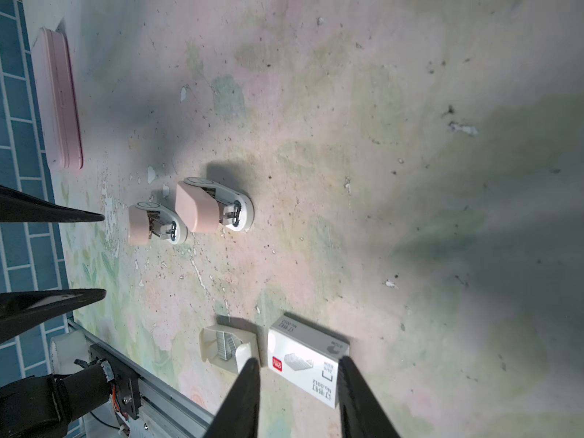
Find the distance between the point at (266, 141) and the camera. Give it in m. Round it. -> ~0.18 metres.
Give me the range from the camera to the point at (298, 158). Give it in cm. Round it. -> ~17 centimetres.
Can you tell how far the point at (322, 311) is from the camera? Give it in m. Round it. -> ~0.16 metres.
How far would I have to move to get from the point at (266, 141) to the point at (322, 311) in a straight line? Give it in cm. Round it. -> ~12 centimetres.
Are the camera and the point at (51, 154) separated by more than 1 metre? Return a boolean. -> False
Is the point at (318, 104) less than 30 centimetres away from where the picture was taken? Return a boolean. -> True
